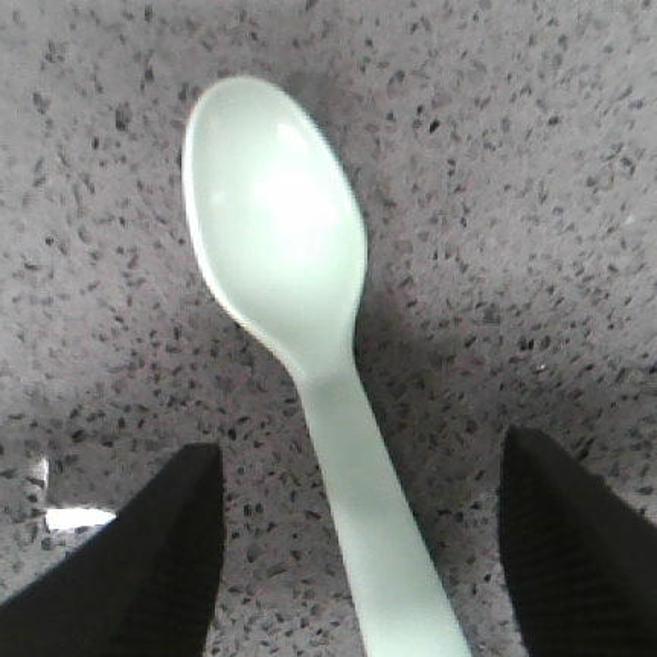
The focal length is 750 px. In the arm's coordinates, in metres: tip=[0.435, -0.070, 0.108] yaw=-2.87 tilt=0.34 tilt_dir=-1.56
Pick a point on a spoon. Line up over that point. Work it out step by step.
Spoon: pixel (273, 214)
Going straight down, the gripper lands at: (343, 442)
Gap right in the picture ≈ -0.015 m
Gap up in the picture ≈ 0.045 m
Picture right, in the arm's axes = (cos(yaw), sin(yaw)) = (cos(-2.87), sin(-2.87)) = (-0.963, -0.268)
Picture up, in the arm's axes = (-sin(yaw), cos(yaw)) = (0.268, -0.963)
Move = gap right × picture right + gap up × picture up = -0.015 × (-0.963, -0.268) + 0.045 × (0.268, -0.963) = (0.027, -0.039) m
Goal = tip + move = (0.435, -0.070) + (0.027, -0.039) = (0.462, -0.109) m
Distance to move = √(0.027² + (-0.039)²) = 0.047 m
Lined up before moving (within 0.02 m)? 0.047 ≥ 0.02, so no
